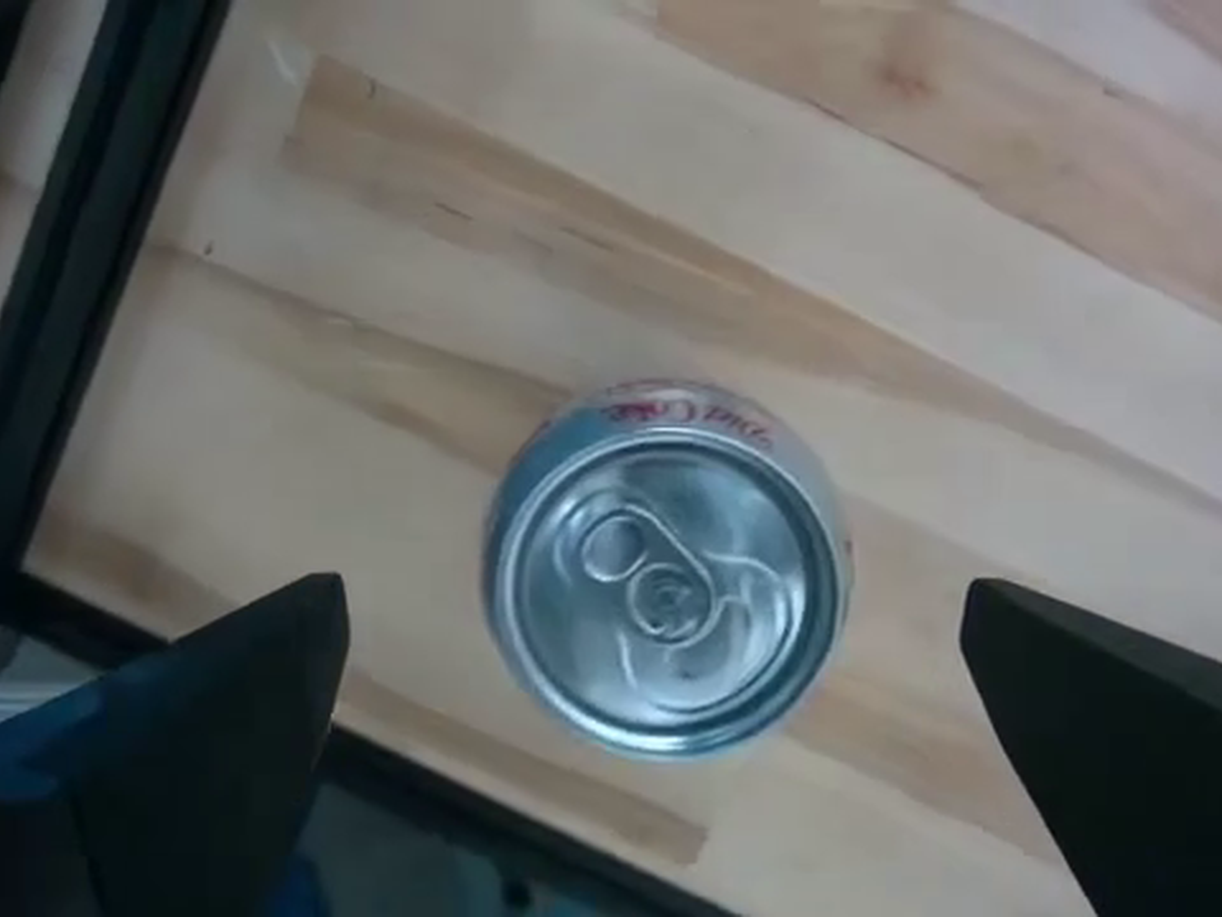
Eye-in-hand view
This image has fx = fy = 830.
Depth reading at the silver-topped can?
(a) 5.0 inches
(b) 2.8 inches
(c) 1.6 inches
(d) 8.9 inches
a
How wide is the silver-topped can from the gripper's point of view?
(a) 0.6 inches
(b) 2.3 inches
(c) 1.2 inches
b
